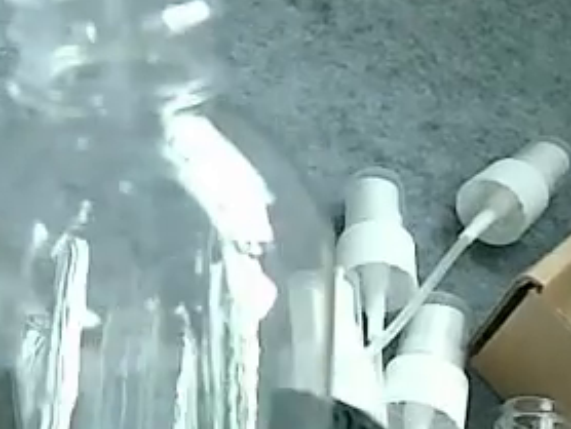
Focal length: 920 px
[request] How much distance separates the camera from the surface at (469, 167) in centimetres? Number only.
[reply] 31.8
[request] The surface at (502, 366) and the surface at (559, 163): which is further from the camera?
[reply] surface at (559, 163)
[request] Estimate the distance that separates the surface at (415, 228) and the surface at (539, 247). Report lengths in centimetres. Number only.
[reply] 4.0
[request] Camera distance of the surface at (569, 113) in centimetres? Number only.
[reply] 34.6
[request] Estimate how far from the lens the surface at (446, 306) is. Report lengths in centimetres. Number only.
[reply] 26.4
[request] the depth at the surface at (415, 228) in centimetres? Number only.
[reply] 29.6
